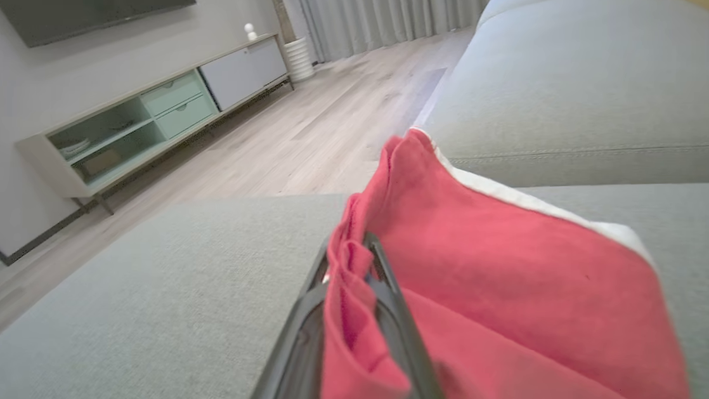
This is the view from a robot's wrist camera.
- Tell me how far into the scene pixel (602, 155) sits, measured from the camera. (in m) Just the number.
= 0.38
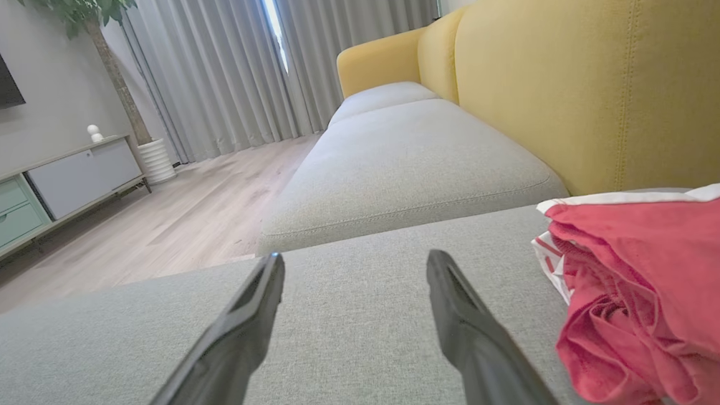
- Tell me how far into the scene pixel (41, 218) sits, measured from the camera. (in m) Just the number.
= 1.90
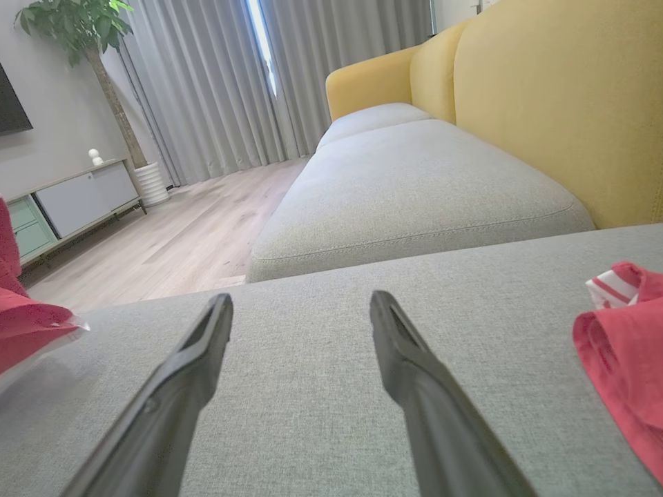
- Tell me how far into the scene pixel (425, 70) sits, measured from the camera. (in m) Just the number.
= 1.81
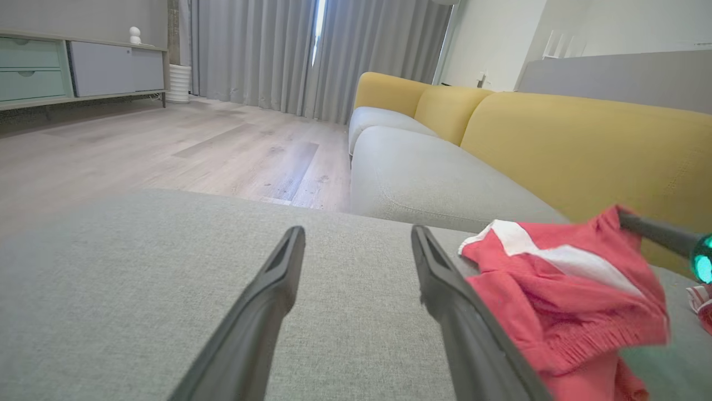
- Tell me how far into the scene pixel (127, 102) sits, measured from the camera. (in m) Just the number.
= 2.31
